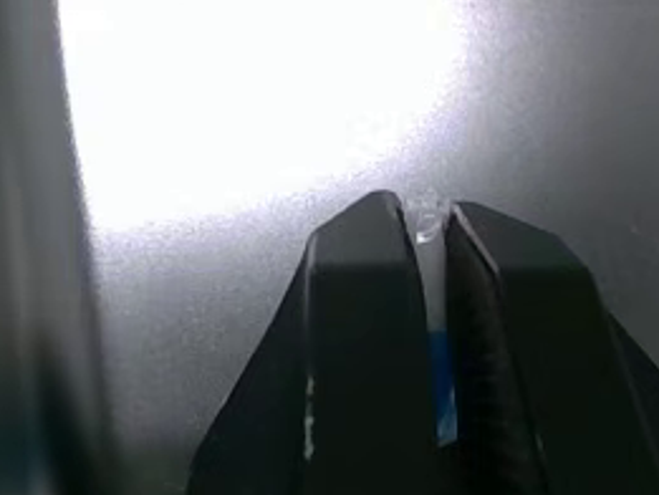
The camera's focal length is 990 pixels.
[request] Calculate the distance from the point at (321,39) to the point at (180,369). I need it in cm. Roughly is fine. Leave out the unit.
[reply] 4
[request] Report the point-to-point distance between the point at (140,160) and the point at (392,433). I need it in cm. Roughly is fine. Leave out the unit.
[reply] 6
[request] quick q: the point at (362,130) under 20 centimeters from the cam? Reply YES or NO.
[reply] YES
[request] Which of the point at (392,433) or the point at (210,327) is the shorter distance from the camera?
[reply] point at (392,433)
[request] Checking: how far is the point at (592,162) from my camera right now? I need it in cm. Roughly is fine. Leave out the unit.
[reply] 11
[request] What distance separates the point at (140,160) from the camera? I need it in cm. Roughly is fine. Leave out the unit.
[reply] 11
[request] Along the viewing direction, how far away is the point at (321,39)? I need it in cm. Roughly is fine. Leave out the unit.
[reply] 12
